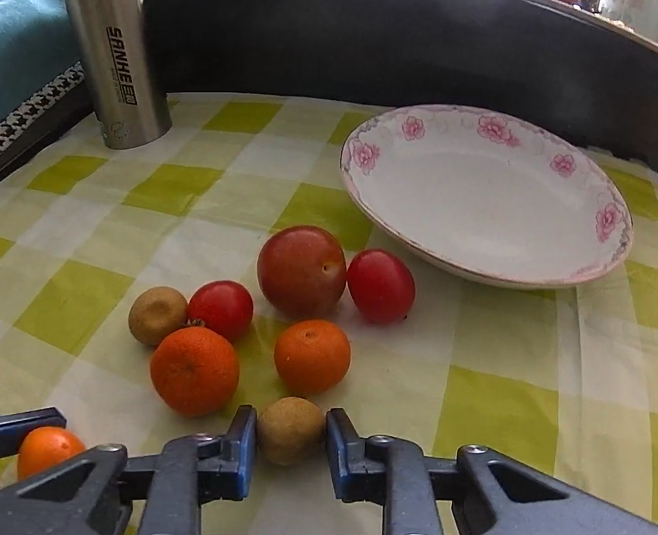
nearer to lens (point (542, 459) / point (180, 150))	point (542, 459)
nearer to lens (point (279, 64) / point (1, 210))	point (1, 210)
nearer to lens (point (398, 214) / point (266, 336))	point (266, 336)
distance camera to point (68, 27)	0.34 m
